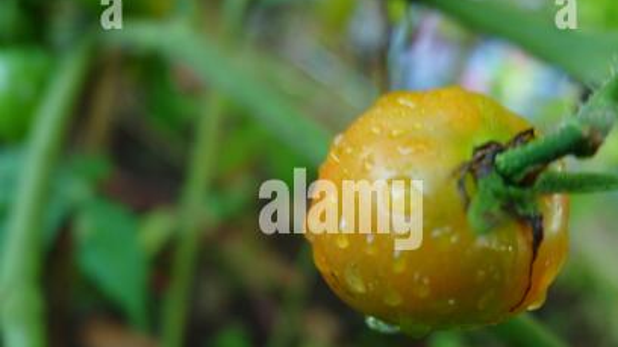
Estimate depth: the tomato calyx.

8.2 in.

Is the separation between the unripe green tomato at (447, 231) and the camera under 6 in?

No.

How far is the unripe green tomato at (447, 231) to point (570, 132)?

1.1 in.

